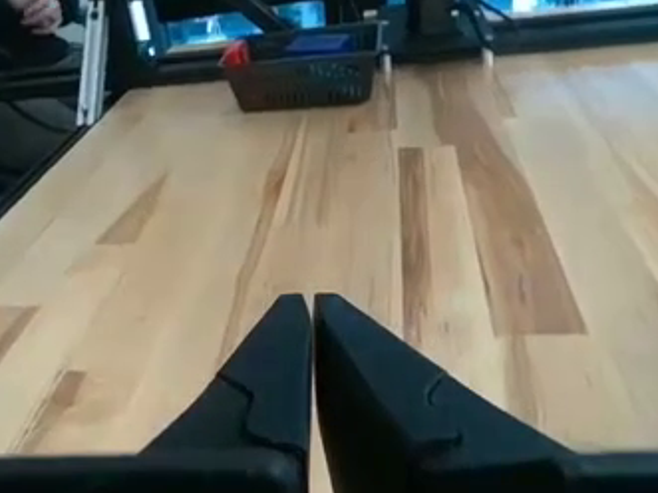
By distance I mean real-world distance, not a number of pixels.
Measure how far the spot at pixel (565, 164) and the spot at pixel (104, 171) are from each other. Reply in plain English. -> It comes to 37.5 centimeters.
What's the range from the camera to the black tray? Reply in plain English. -> About 60.1 centimeters from the camera.
Work out how far the spot at pixel (94, 201) is from the camera's viewpoint. Reply in plain English. -> The camera is 50.4 centimeters from the spot at pixel (94, 201).
